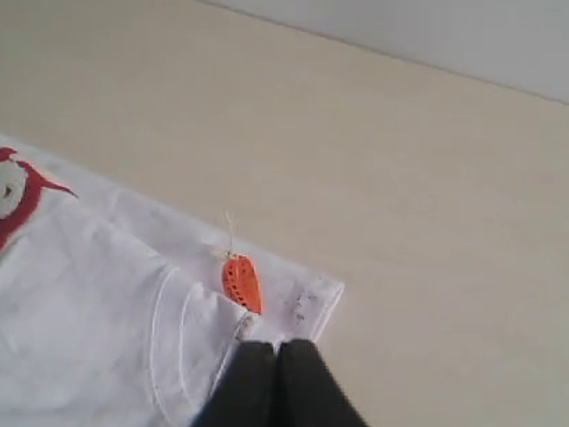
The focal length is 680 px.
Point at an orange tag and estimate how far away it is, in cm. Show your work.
Location: (240, 283)
Edge pixels: (237, 255), (244, 307)
Apparent size = √((244 - 237)² + (307 - 255)²) = 52 px
Actual size ≈ 3.5 cm
Depth = focal length · actual size / apparent size = 680 · 3.5 / 52 = 45.8 cm
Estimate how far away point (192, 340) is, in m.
0.408
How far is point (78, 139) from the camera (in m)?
0.508
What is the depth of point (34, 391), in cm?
39.3
